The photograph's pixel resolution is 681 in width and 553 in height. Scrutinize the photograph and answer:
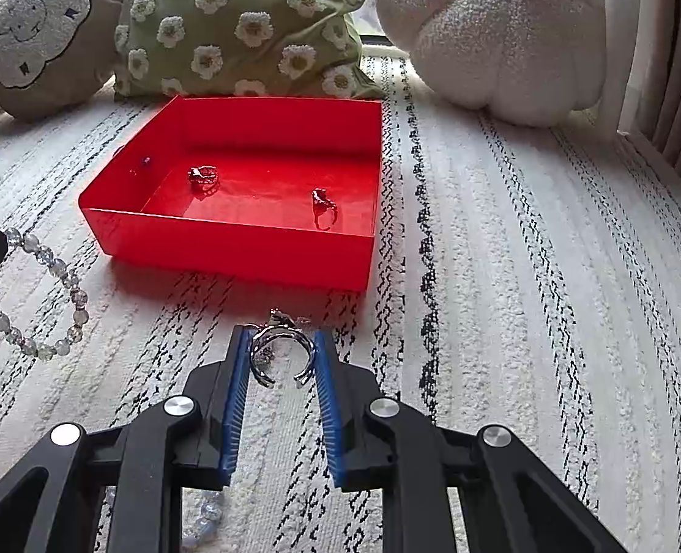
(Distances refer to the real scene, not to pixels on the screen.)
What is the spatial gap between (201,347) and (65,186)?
27.6 centimetres

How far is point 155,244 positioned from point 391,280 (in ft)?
0.527

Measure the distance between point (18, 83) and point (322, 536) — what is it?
2.319ft

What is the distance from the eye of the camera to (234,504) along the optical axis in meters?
0.156

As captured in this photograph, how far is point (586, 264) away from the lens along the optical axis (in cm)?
26.4

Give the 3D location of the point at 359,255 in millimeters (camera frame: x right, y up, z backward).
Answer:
(11, 12, -213)

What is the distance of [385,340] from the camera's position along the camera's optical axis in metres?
0.222

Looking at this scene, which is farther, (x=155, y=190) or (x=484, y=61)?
(x=484, y=61)

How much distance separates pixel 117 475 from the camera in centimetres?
6.4

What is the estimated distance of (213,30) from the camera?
0.369 meters

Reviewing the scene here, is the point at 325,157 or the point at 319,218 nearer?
the point at 319,218

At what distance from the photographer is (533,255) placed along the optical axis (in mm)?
270

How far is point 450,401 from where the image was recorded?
198mm

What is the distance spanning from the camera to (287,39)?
373 mm

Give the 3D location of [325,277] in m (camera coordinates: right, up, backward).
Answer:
(-0.009, -0.001, -0.232)

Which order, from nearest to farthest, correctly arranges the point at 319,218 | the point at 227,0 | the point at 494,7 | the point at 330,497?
the point at 330,497 → the point at 319,218 → the point at 494,7 → the point at 227,0

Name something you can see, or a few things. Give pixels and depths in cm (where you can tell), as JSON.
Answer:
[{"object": "pale blue bracelet", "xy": [204, 517]}, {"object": "silver ring", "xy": [279, 349]}, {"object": "clear beaded bracelet", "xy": [35, 303]}, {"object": "red tray", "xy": [234, 251], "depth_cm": 22.3}]

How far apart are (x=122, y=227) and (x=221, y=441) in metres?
0.199
